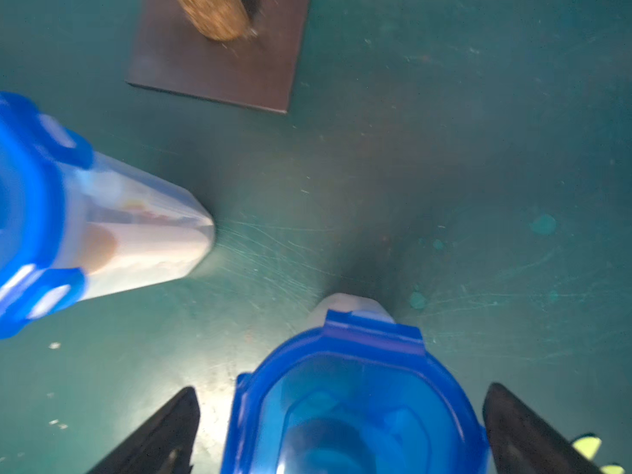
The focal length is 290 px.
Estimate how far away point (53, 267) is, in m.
0.11
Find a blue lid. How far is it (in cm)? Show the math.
Position in the image: (355, 431)
Edges: (231, 413), (474, 413)
Size in pixels = 474 - 231 = 243 px
Physical size ≈ 7.9 cm
Depth = focal length × physical size / size in pixels = 290 × 7.9 / 243 = 9.4 cm
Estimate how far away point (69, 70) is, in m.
0.26
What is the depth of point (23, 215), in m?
0.10
